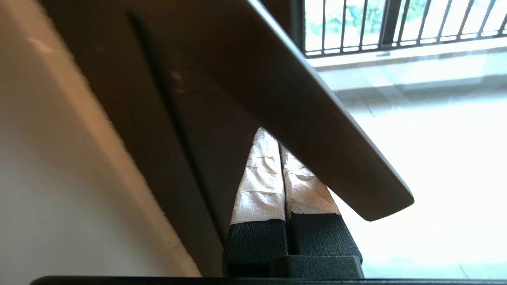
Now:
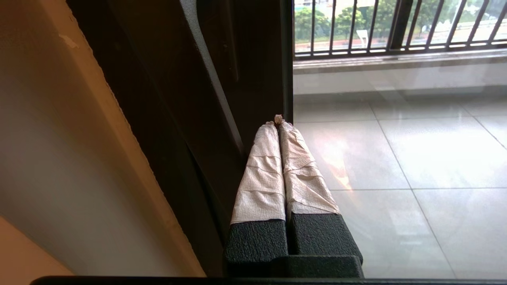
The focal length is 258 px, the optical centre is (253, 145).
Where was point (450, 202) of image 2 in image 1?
[452, 196]
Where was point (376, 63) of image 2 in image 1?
[370, 60]
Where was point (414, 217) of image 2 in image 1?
[417, 213]
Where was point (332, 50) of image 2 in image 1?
[324, 48]
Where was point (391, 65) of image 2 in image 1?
[385, 61]
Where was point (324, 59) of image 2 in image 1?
[316, 59]
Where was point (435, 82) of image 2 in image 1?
[429, 75]
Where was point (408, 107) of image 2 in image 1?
[403, 102]
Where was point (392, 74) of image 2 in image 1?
[385, 69]
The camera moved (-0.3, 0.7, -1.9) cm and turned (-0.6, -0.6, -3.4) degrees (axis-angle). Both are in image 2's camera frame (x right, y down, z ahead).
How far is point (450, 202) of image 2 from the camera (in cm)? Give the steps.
In image 1: (452, 196)
Lens distortion: small
Corrected for the turn = (452, 196) rotated by (0.6, 0.6, 3.4) degrees = (453, 205)
Parallax in x = 453 − 450 = 3 px, too small to triangulate
Depth by eye ≈ 112.2 cm
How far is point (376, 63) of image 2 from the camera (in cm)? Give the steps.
In image 1: (370, 60)
Lens distortion: small
Corrected for the turn = (370, 60) rotated by (0.6, 0.6, 3.4) degrees = (379, 64)
Parallax in x = 379 − 376 = 3 px, too small to triangulate
Depth by eye ≈ 156.9 cm
